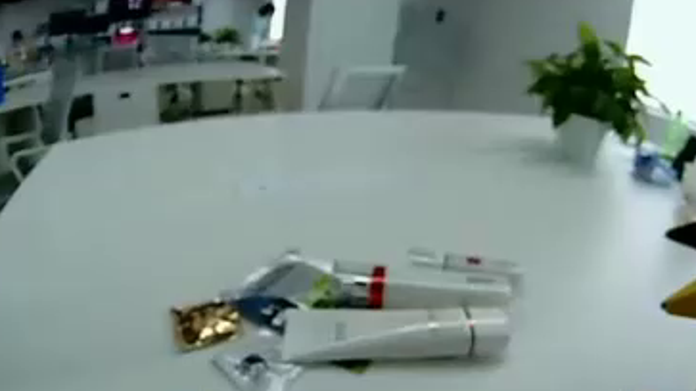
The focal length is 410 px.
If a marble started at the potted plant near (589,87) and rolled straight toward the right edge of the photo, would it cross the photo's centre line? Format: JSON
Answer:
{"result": "no"}
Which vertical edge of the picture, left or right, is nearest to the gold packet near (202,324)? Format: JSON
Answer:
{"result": "left"}
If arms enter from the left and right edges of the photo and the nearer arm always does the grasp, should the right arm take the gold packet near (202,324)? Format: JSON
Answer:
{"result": "no"}
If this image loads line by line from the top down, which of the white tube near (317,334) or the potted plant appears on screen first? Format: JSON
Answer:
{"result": "the potted plant"}
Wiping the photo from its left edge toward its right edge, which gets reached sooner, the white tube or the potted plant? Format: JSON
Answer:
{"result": "the white tube"}
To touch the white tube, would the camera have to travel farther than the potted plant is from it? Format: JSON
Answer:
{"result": "no"}
